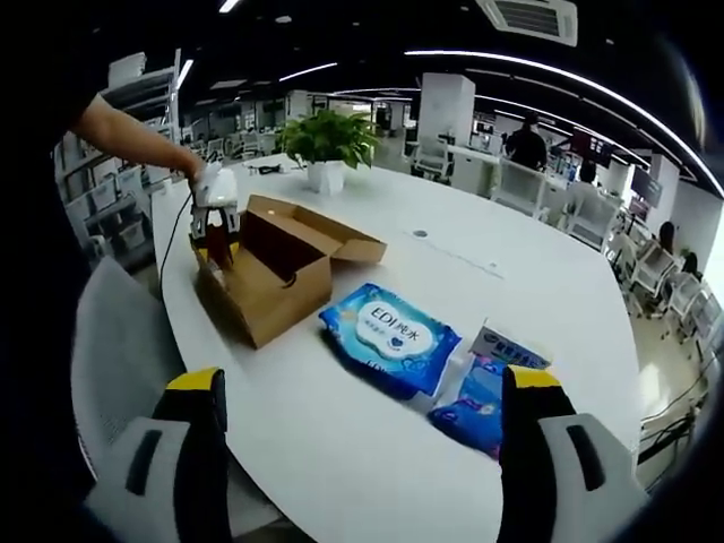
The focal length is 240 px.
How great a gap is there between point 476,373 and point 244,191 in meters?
1.05

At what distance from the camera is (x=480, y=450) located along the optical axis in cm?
19.4

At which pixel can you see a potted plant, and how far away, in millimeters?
[327,141], 709 millimeters

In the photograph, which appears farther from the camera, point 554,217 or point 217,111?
point 217,111

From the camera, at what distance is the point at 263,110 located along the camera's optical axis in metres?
5.21

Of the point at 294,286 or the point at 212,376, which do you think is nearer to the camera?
the point at 212,376

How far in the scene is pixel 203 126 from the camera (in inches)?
175.60

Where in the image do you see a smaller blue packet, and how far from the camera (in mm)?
(484, 402), 205 mm

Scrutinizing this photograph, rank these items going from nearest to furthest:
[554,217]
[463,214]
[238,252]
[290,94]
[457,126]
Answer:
[238,252], [463,214], [554,217], [457,126], [290,94]

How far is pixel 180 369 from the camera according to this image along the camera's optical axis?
259 mm

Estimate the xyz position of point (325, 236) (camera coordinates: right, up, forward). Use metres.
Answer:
(-0.090, 0.071, 0.554)

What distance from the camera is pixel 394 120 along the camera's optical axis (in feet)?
18.37

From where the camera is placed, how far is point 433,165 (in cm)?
313.7

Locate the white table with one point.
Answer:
(453, 249)

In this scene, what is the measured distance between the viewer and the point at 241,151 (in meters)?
4.99

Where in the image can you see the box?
(270, 290)

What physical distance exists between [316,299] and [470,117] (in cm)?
625.3

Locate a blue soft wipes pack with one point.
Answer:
(389,334)

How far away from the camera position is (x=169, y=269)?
447 millimetres

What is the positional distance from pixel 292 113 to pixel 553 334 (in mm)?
7197

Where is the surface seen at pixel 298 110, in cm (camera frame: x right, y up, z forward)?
(-184.9, 444.3, 551.4)

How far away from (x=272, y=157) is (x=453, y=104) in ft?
15.80
